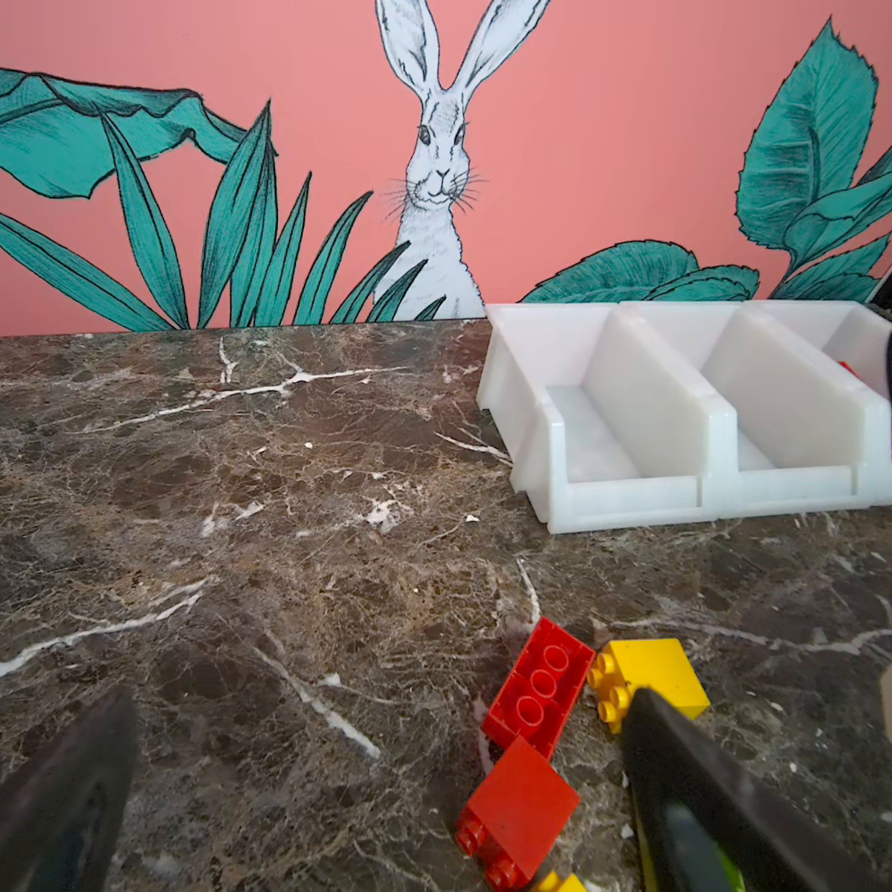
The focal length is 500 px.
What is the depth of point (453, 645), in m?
0.29
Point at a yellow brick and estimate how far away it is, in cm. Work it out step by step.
Location: (634, 664)
Edge pixels: (594, 690), (694, 672)
Apparent size = √((694 - 594)² + (690 - 672)²) = 102 px
Real size ≈ 4.9 cm
Depth = focal length · real size / apparent size = 500 · 4.9 / 102 = 24.0 cm
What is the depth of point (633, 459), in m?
0.40
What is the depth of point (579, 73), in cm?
46.0
